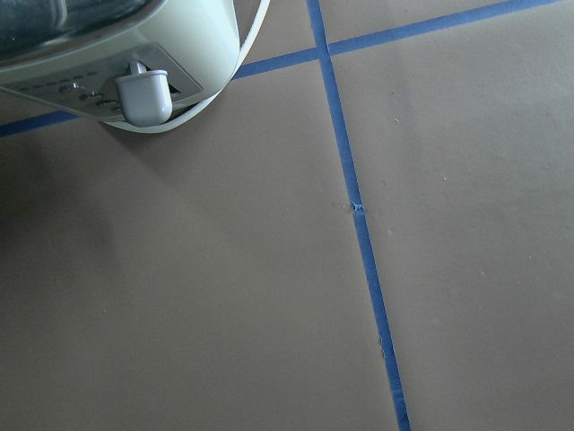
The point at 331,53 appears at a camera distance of 13.7 in.
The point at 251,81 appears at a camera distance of 13.8 in.
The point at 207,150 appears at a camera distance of 14.0 in.
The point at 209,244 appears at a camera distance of 14.2 in.
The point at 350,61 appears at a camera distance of 13.7 in.
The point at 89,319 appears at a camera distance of 14.6 in.
